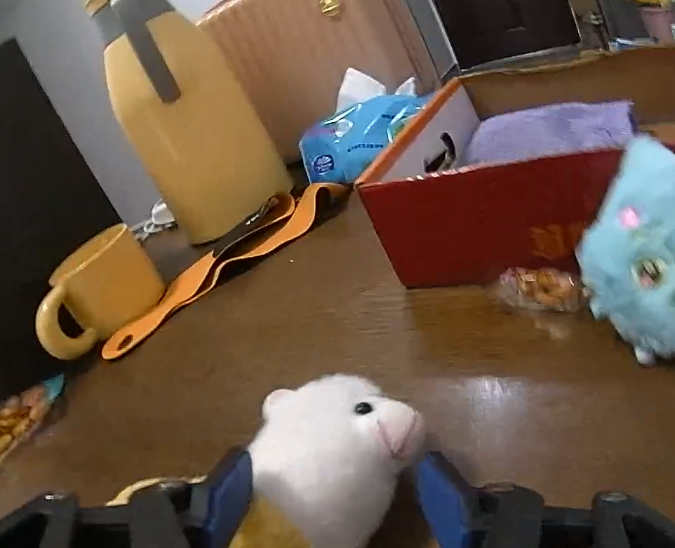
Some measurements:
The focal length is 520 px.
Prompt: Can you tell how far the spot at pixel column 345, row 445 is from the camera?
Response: It's 5.5 inches away.

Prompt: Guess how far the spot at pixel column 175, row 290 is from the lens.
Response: About 18.2 inches.

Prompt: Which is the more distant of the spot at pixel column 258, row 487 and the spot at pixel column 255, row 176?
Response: My answer is the spot at pixel column 255, row 176.

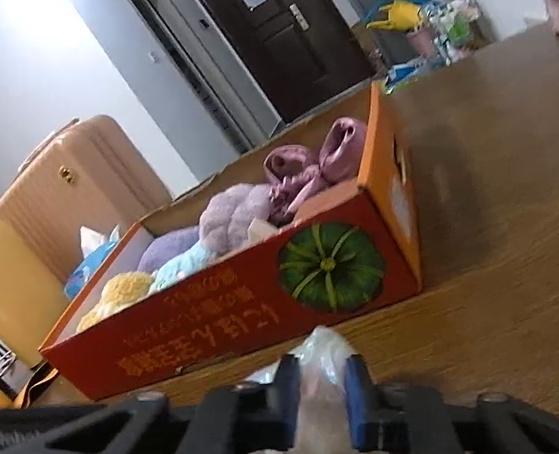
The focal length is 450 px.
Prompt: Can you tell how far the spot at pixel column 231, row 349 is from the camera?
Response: It's 11.2 inches away.

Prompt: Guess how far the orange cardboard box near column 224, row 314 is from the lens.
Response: About 10.4 inches.

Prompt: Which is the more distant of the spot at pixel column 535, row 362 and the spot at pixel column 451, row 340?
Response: My answer is the spot at pixel column 451, row 340.

